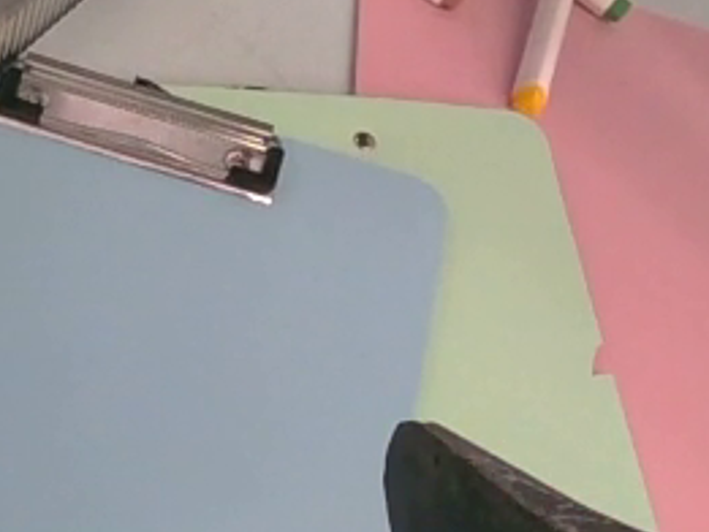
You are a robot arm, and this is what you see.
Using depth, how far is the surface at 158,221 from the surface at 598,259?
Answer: Just about 6.7 inches.
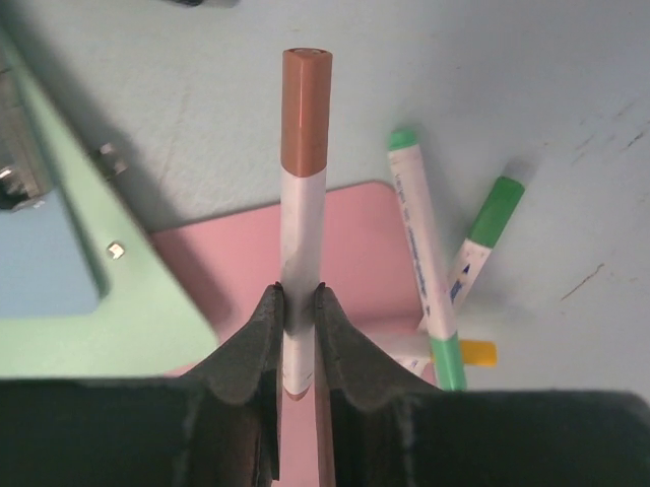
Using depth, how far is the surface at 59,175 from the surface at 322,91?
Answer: Just about 5.6 inches.
